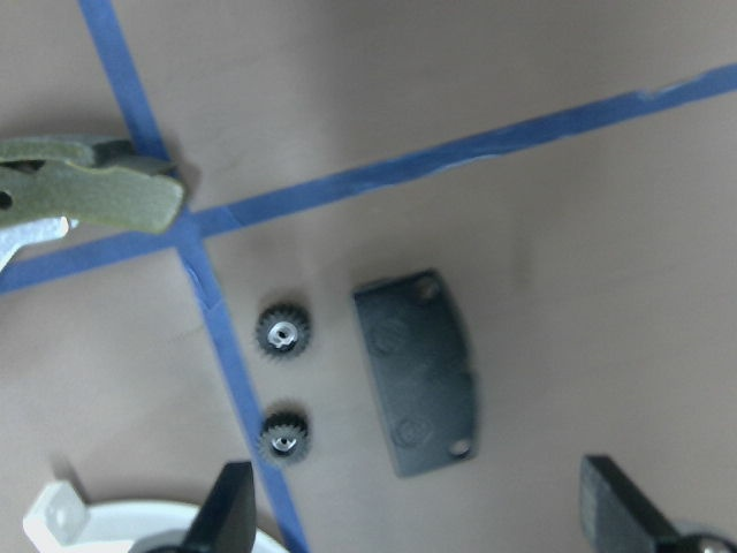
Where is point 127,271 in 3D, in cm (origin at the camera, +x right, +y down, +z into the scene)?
(-9.7, -0.3, 21.3)

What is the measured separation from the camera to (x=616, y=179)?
22.4 cm

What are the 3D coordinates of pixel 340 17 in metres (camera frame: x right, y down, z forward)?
(-0.012, -0.097, 0.198)

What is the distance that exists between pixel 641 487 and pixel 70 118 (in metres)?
0.321

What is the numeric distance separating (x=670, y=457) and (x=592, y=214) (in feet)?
0.476

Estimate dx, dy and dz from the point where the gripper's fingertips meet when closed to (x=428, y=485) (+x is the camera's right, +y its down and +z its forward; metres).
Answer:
(0.017, 0.047, 0.111)

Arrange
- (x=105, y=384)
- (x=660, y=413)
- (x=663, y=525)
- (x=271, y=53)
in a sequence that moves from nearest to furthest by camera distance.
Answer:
(x=663, y=525), (x=271, y=53), (x=105, y=384), (x=660, y=413)

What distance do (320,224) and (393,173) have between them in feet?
0.118

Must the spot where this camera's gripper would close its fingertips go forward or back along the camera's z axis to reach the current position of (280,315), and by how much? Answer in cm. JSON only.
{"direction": "forward", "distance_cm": 6.4}

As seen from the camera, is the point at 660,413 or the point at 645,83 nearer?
the point at 645,83

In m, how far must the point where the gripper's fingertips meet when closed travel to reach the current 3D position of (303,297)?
0.093

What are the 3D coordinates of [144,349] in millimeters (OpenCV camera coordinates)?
(-95, 30, 224)

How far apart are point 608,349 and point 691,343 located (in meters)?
0.042

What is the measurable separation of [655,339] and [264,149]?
0.200 meters

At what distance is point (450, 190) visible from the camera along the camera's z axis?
0.220 meters

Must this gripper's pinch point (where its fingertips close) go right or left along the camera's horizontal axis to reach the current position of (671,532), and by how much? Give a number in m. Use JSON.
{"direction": "right", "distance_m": 0.050}

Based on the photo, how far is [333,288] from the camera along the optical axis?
0.747 ft

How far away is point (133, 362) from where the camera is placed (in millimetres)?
225

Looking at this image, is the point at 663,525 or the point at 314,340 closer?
the point at 663,525

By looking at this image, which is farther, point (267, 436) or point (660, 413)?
point (660, 413)

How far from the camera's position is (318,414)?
0.248 meters

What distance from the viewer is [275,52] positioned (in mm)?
197

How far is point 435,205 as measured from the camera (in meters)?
0.222

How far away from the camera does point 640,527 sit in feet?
0.365

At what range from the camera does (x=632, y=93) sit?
0.210 m

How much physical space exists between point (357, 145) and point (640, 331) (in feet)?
0.524

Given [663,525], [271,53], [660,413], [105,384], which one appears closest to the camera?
[663,525]
